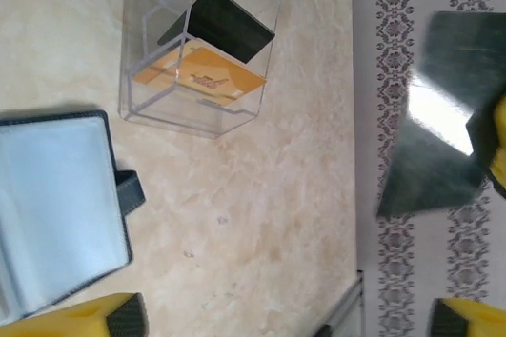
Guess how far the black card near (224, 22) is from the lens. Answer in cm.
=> 26.5 centimeters.
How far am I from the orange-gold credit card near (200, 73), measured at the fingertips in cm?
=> 21.6 centimeters.
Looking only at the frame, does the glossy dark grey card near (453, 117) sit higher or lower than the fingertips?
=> Higher.
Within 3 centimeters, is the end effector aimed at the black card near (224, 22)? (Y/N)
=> N.
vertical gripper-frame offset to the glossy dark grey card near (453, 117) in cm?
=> Up by 2.8 centimeters.
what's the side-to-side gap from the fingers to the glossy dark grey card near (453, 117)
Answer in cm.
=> Right by 6.6 centimeters.
